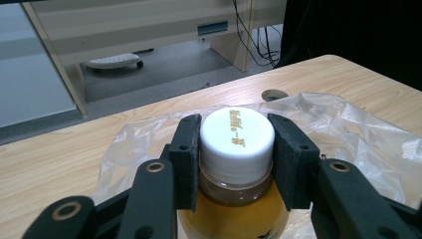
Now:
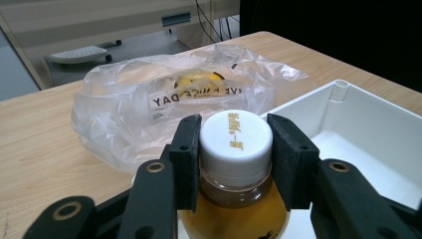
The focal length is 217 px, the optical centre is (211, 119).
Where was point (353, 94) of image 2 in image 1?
out of view
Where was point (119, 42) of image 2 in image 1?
[152, 49]
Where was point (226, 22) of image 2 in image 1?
[265, 31]
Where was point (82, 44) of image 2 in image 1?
[115, 52]
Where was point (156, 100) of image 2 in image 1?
hidden
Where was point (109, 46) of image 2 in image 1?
[142, 52]
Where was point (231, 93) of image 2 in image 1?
hidden
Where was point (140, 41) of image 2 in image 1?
[173, 47]
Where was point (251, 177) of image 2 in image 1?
moved
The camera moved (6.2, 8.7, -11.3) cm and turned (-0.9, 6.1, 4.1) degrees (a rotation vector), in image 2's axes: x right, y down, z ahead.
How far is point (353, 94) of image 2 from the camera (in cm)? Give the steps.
Match in image 1: out of view, so can't triangulate
Estimated depth ≈ 28.5 cm
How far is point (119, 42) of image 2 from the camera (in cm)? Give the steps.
Match in image 1: (152, 49)
Lens distortion: small
Without the rotation = (152, 49) rotated by (0.9, -6.1, -4.1) degrees = (121, 48)
Shift in y = 48 − 42 = 6 px, too small to triangulate
Estimated depth ≈ 208.0 cm
